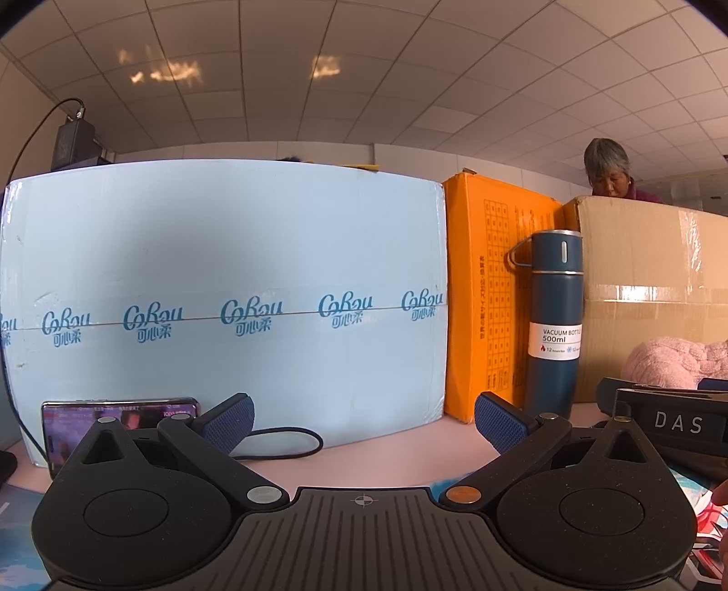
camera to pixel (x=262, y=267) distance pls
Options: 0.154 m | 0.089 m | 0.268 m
0.268 m
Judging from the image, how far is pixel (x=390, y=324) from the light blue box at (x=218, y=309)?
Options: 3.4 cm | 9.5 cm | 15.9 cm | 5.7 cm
15.9 cm
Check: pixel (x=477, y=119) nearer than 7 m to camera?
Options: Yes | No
Yes
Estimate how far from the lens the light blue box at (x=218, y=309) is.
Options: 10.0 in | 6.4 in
10.0 in
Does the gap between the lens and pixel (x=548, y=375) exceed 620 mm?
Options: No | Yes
No
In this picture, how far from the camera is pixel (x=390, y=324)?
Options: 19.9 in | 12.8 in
12.8 in
